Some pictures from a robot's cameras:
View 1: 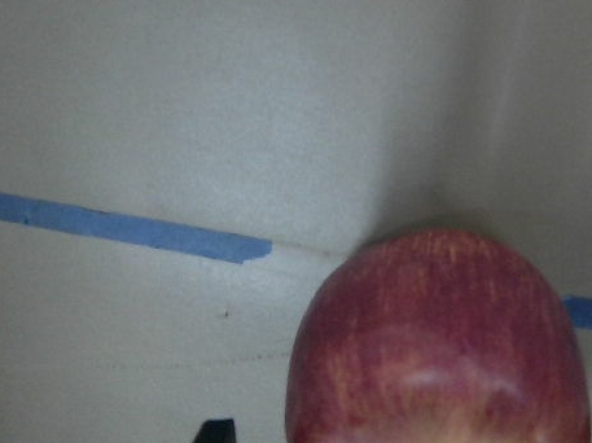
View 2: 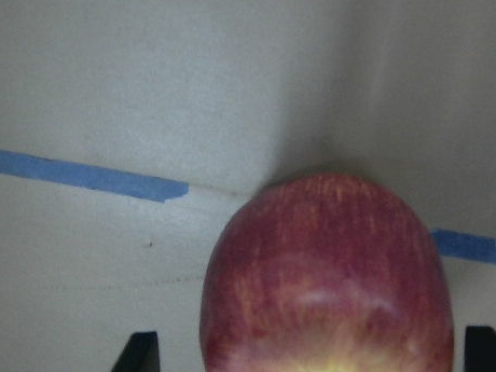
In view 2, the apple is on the right.
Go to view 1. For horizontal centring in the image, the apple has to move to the left.
